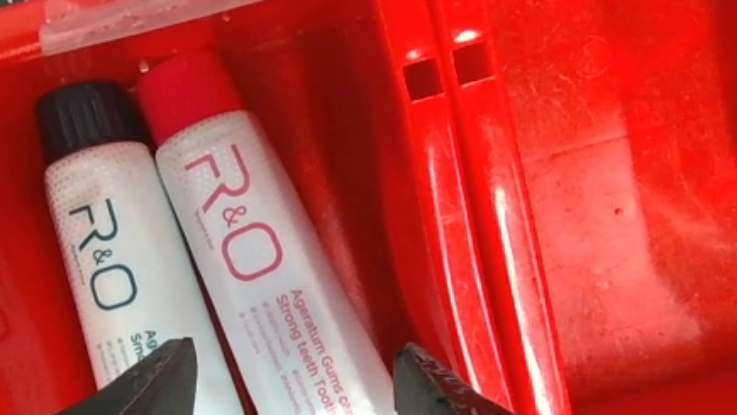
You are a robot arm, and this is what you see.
Determine if the end effector, advanced 10 cm along its pointing direction, would still be short of the red cap at (187, 90).
=> No
Side of the red cap at (187, 90) with respect to the end effector: left or right?
=> Left
